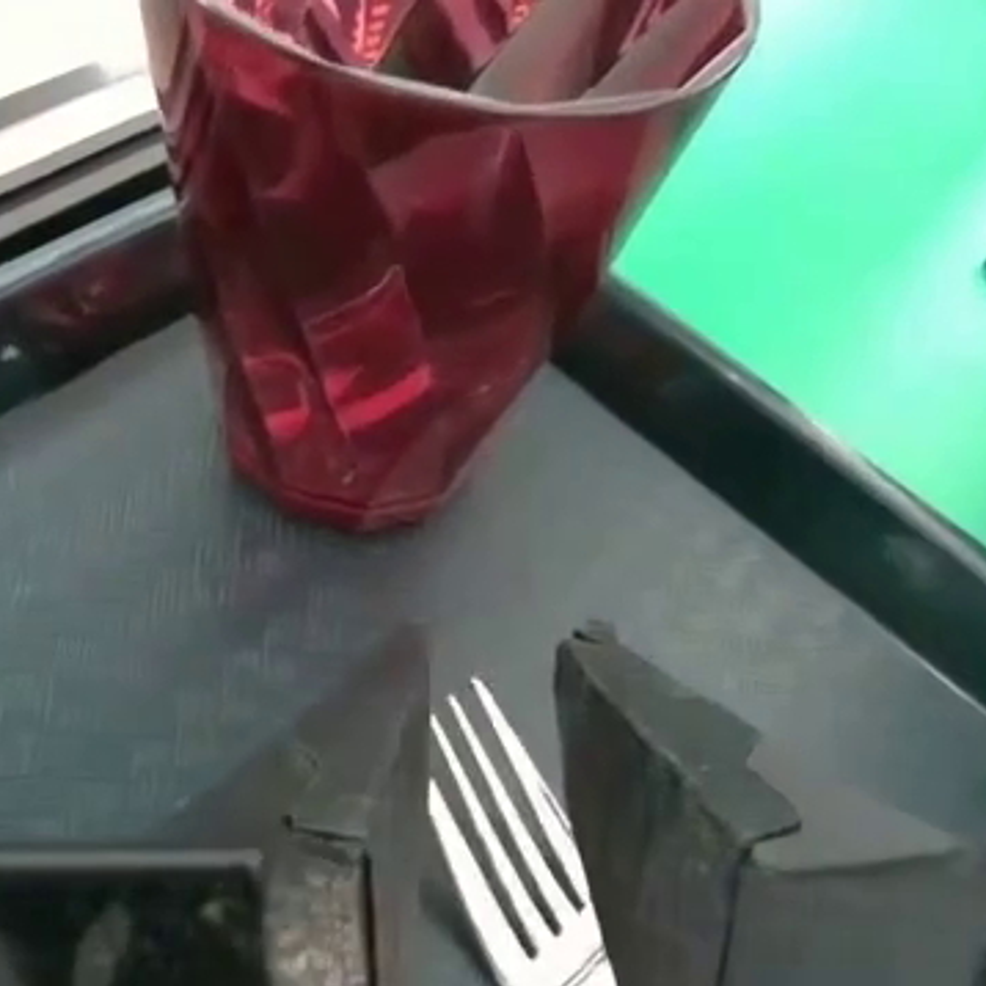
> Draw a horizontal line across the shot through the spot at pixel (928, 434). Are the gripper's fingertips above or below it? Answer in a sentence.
In the shot, the gripper's fingertips are below the spot at pixel (928, 434).
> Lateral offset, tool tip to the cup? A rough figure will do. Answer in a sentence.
For the fingers to line up with the cup, the hand should shift 0.01 m left.
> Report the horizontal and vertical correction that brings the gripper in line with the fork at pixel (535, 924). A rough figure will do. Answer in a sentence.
The gripper is lined up with the fork at pixel (535, 924) once it moves 0.01 m right and 0.08 m down.
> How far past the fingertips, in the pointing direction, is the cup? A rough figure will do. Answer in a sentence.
Along the tool axis, the cup sits beyond the tool tip by 0.03 m.
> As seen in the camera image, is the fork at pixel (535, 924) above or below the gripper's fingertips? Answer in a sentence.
The fork at pixel (535, 924) appears below the gripper's fingertips in the camera image.
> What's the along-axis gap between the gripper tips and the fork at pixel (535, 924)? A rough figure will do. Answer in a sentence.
Ignoring sideways offset, the fork at pixel (535, 924) is ahead of the fingertips along the gripper's axis by 0.03 m.
